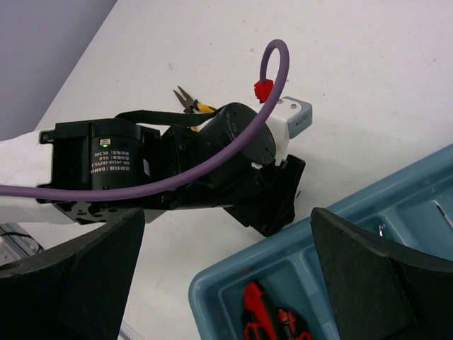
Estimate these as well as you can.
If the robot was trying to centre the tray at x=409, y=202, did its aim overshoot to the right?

No.

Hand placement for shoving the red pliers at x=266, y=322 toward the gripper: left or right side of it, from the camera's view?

Right.

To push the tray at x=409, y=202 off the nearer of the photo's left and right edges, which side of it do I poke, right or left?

Left.

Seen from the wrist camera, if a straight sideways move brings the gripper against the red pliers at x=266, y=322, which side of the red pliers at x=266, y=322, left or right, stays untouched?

Right.

